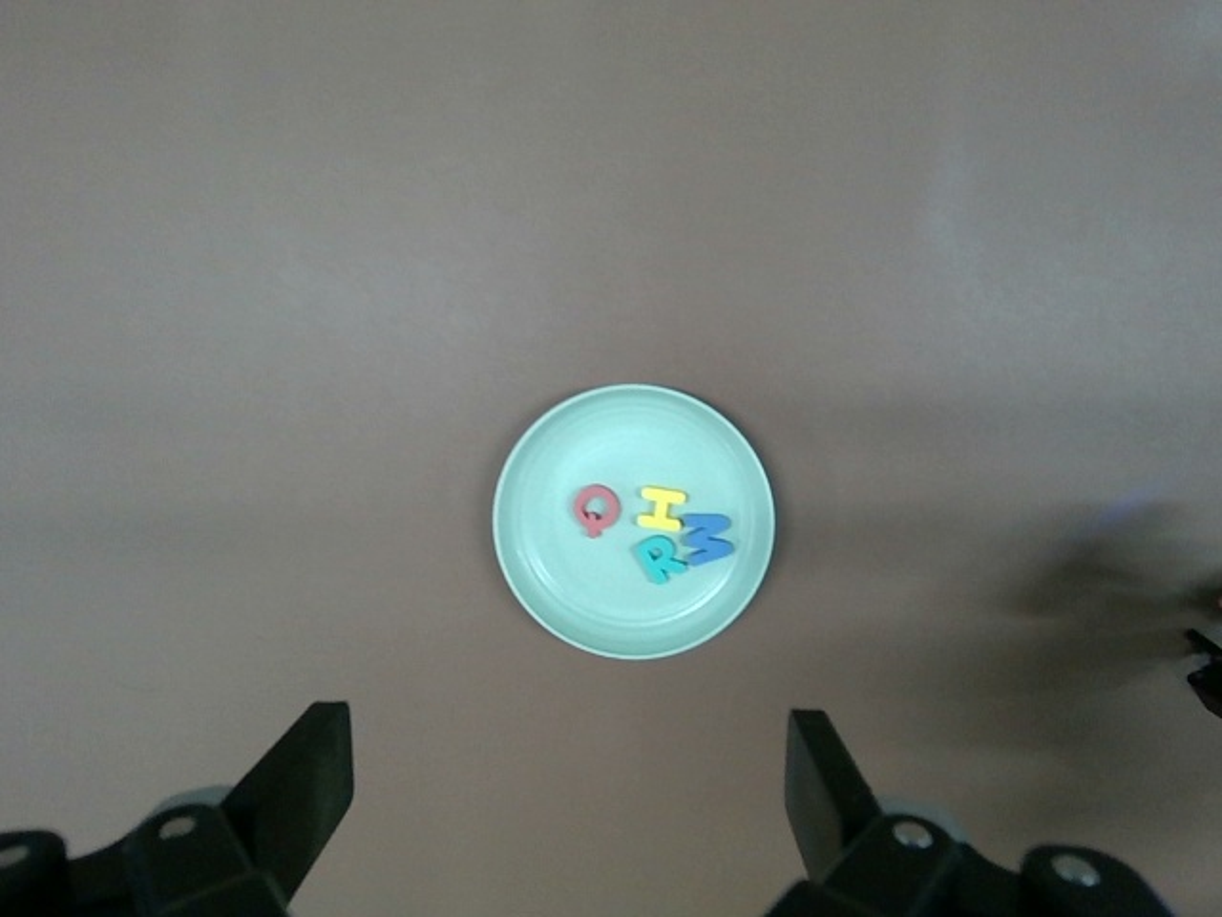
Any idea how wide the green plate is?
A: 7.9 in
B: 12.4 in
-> A
